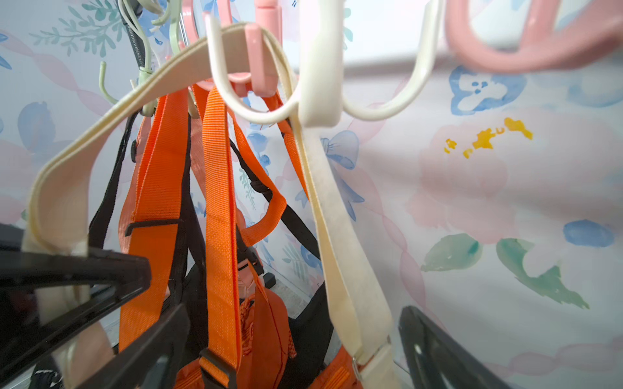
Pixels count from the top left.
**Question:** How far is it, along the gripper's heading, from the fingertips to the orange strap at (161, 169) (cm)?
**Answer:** 11.7

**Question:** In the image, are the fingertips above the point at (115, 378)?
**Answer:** yes

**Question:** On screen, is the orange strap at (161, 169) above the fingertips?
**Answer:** yes

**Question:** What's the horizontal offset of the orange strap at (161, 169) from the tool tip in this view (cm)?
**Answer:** left: 12.1

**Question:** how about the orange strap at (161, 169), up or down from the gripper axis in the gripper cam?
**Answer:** up

